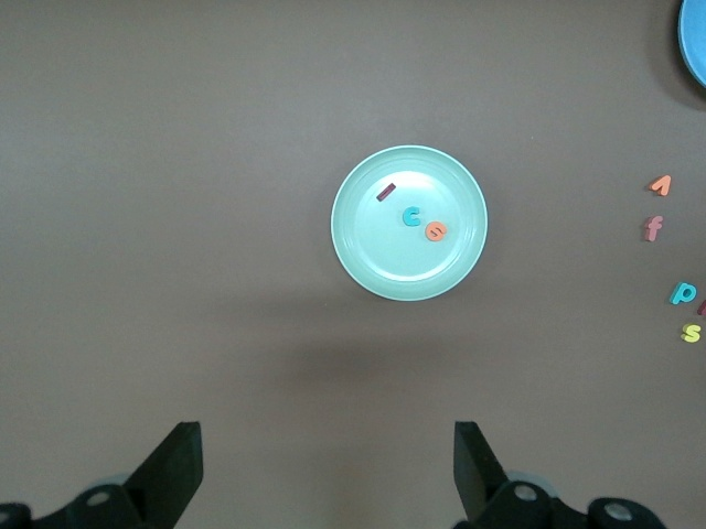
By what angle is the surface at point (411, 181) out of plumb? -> approximately 87°
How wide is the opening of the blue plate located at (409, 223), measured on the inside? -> approximately 7.2 in
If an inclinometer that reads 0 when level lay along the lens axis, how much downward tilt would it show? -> approximately 82°
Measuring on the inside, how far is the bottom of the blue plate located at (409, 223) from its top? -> approximately 0.8 in
